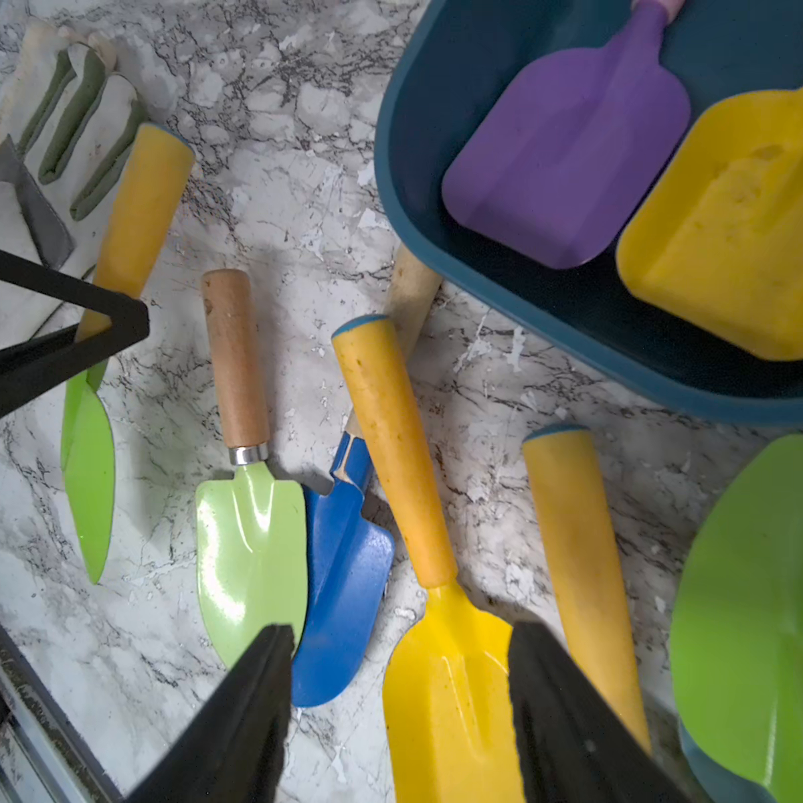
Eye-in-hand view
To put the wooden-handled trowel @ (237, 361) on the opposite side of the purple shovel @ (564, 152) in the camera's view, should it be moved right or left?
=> right
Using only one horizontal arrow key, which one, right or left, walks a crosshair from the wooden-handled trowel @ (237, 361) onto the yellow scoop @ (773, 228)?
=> right
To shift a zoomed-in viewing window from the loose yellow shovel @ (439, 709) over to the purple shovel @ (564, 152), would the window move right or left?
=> right
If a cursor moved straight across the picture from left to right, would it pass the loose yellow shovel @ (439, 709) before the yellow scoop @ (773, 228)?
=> yes
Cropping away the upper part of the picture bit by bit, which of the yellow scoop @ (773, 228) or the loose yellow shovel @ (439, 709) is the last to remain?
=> the loose yellow shovel
